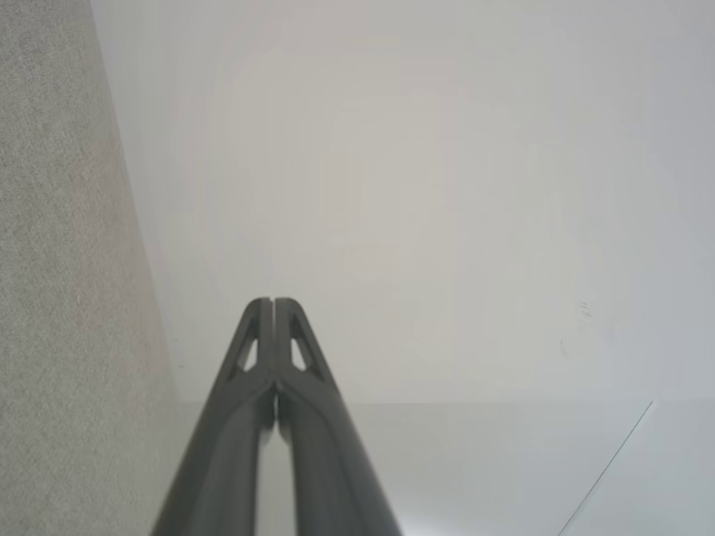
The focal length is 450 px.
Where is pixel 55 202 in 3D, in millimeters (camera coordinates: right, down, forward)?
(-169, -36, 226)

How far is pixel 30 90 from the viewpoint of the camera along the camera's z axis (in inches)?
7.96

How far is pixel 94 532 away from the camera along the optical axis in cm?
28.7

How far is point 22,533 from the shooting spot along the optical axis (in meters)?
0.204

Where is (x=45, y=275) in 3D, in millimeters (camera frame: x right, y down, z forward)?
(-166, 5, 217)

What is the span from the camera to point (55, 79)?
0.746 feet

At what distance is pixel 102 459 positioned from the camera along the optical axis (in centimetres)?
29.6

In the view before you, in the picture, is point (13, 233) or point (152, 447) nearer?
point (13, 233)

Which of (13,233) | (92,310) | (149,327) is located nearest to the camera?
(13,233)

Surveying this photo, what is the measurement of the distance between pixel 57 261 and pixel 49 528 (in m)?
0.149

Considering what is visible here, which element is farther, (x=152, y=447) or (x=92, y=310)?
(x=152, y=447)

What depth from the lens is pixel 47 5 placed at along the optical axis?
219 mm

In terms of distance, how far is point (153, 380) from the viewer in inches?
16.76

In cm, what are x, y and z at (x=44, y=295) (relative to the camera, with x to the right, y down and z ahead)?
(-16.6, 1.6, 21.6)

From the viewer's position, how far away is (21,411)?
7.86 inches

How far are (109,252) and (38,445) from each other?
138 millimetres

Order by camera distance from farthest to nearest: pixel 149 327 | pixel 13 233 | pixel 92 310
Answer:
pixel 149 327 → pixel 92 310 → pixel 13 233

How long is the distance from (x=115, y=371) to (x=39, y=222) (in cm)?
14.5

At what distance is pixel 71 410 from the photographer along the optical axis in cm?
24.9

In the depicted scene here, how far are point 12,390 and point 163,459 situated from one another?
308 millimetres

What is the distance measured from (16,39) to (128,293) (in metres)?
0.207

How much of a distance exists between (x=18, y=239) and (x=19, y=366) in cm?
6.2
